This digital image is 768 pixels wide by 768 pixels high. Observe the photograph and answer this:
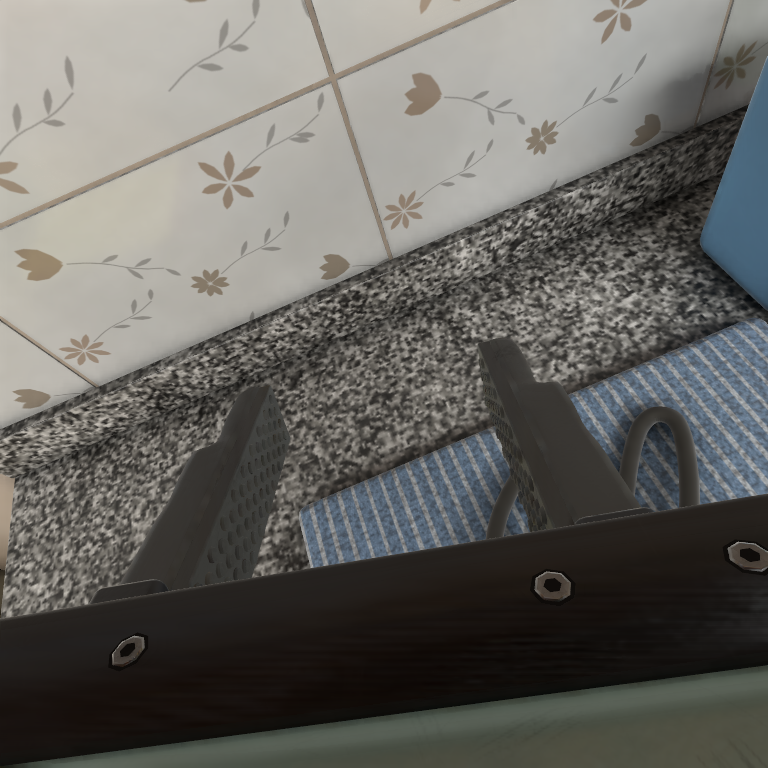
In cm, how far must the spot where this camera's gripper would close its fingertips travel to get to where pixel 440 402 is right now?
39.1

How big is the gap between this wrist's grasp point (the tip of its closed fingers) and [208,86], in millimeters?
339

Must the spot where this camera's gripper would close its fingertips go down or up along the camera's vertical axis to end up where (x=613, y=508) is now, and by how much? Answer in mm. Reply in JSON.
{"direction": "down", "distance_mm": 17}

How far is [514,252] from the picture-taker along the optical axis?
595 millimetres

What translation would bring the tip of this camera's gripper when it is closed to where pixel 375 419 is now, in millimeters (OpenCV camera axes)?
(-8, 36, 394)

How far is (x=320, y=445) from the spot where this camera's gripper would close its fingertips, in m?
0.405

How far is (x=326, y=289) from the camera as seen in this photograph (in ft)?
1.854

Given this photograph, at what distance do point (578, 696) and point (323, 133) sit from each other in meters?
0.458

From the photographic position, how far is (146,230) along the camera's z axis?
0.447m

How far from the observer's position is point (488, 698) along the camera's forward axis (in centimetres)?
4.8

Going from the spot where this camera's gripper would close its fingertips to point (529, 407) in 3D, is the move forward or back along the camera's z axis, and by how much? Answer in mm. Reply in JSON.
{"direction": "back", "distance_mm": 44}

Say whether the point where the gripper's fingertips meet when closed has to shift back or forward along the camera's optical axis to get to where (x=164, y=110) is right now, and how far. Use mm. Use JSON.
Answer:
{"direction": "forward", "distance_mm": 226}

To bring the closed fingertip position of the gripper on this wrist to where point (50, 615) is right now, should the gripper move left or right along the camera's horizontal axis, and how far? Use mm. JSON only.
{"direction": "left", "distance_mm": 44}

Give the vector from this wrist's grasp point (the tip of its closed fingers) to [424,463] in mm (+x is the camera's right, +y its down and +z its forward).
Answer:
(40, 72, 328)

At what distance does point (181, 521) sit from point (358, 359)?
49.5 centimetres

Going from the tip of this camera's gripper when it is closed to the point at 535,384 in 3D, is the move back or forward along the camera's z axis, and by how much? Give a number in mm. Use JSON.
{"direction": "back", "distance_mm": 36}

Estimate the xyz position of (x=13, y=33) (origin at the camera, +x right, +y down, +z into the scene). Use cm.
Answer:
(-23.1, -21.9, 31.8)

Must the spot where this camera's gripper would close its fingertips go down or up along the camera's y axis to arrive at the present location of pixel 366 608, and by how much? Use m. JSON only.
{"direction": "down", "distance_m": 0.023}

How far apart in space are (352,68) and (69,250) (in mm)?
282

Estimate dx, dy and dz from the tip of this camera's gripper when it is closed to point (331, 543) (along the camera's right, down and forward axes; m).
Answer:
(-0.046, 0.142, 0.311)
